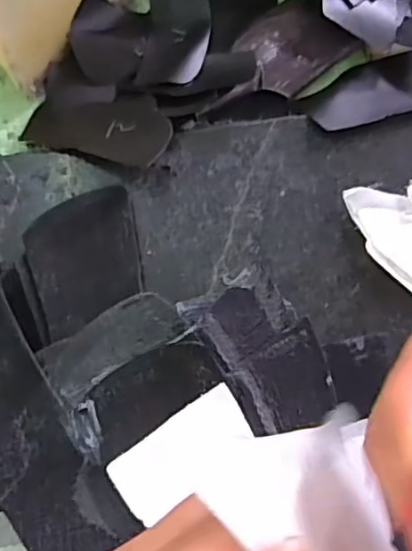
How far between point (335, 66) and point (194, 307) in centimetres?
20.7

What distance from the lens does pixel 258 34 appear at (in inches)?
15.94

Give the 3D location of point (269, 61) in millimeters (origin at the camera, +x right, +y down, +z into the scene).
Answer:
(43, -146, 398)

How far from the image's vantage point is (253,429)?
31.1cm

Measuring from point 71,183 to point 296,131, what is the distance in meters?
0.147

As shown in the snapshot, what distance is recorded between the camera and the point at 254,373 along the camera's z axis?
32.0 cm

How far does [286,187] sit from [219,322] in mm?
102

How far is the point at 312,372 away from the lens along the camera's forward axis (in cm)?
32.0

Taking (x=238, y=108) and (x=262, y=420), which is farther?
(x=238, y=108)

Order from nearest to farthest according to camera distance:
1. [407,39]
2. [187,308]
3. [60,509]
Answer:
1. [60,509]
2. [187,308]
3. [407,39]

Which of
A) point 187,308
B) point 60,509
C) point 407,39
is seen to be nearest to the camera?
point 60,509

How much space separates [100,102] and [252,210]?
125 mm

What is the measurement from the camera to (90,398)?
1.031ft

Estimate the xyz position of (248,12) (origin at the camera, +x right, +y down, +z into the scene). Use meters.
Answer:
(0.031, -0.190, 0.419)

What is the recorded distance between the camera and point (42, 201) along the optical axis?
365 millimetres

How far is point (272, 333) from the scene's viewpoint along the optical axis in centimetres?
32.8

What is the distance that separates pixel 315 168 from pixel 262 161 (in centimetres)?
3.4

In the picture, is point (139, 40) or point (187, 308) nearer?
point (187, 308)

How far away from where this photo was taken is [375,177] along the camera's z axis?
1.206ft

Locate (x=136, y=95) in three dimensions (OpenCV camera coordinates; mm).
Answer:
(-45, -118, 382)

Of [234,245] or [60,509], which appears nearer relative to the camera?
[60,509]

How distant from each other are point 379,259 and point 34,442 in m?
0.220

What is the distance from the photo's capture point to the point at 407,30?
0.398 m
